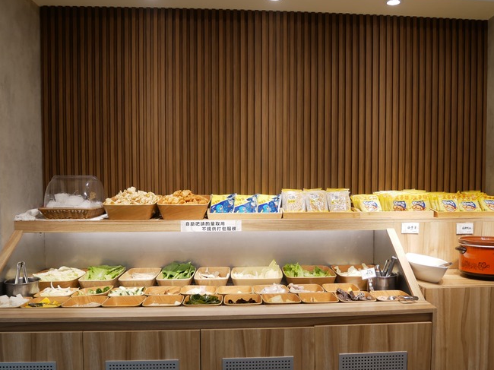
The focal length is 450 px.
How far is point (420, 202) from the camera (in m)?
2.844
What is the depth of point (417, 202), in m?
2.844
